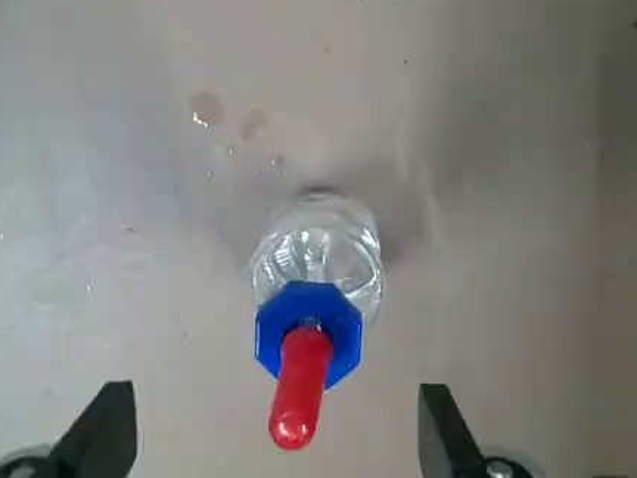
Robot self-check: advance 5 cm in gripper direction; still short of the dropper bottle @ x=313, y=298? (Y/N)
N
